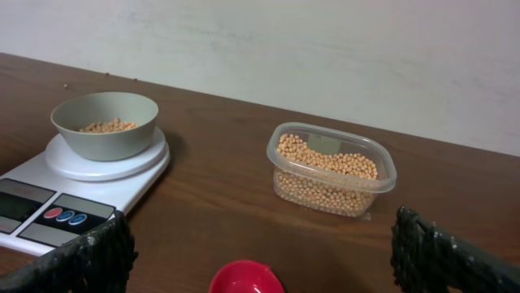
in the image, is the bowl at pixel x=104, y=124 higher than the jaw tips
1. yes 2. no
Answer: 1
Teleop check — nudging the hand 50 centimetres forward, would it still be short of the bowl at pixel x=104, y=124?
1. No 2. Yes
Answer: 1
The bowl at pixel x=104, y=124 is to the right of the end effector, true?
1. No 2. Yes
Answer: 1
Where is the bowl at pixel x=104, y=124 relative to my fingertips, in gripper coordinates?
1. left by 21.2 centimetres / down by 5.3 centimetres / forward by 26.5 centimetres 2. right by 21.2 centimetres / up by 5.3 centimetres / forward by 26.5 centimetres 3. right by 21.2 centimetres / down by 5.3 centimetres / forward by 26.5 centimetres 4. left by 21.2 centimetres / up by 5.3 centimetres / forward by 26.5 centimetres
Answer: 1
